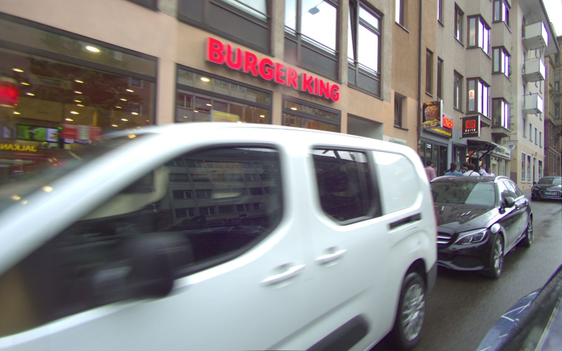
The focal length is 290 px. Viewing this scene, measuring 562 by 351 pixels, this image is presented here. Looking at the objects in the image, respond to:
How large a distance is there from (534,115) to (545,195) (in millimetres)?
16133

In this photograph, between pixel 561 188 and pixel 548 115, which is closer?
pixel 561 188

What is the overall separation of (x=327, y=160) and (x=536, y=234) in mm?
7025

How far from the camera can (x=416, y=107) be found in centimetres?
1118

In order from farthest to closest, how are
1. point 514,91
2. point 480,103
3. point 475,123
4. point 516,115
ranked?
point 516,115, point 514,91, point 480,103, point 475,123

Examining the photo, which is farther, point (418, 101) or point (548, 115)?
point (548, 115)

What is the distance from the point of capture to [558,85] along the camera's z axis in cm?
3926

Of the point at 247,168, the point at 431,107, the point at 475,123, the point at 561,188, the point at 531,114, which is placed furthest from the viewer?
the point at 531,114

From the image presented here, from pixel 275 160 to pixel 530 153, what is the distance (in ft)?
112

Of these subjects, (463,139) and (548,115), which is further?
(548,115)

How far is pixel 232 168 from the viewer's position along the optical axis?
53.4 inches

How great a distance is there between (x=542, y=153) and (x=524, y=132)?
368 inches

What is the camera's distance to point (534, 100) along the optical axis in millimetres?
24579

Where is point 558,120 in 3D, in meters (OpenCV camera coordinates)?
(36.69, -6.45, 37.94)

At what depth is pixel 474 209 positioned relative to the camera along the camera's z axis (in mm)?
4588

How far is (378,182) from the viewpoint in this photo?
7.46 ft

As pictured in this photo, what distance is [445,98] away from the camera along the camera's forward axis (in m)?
13.1

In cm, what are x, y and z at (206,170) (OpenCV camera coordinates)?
(-31, -1, 126)

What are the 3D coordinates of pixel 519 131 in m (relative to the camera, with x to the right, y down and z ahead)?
(19.93, -3.19, 23.86)

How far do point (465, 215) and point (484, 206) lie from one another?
0.60 meters

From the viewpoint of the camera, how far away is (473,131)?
1413 centimetres

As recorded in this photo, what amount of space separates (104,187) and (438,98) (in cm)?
1401

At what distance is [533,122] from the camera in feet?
93.0
